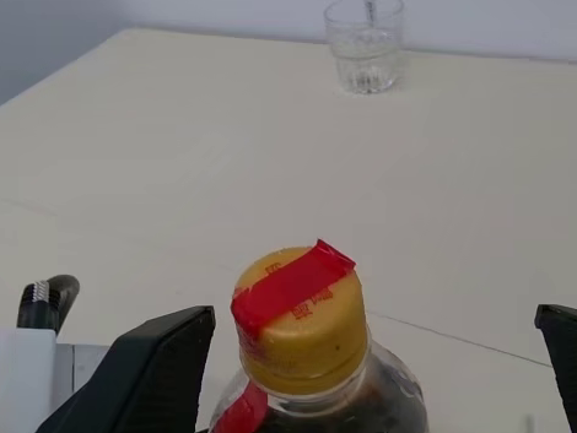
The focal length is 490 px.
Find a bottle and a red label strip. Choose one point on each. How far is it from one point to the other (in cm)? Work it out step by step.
Bottle: at (321, 416), depth: about 10.7 cm
Red label strip: at (323, 265), depth: about 10.0 cm
Difference across the image: about 3.3 cm
Depth difference = 10.7 - 10.0 = 0.7 cm
Distance = sqrt(difference across the image^2 + depth difference^2) = sqrt(3.3^2 + 0.7^2) = 3.4 cm
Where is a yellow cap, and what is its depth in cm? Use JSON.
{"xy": [312, 347], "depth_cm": 9.1}
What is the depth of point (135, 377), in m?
0.068
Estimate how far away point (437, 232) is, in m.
0.365
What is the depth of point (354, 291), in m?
0.096
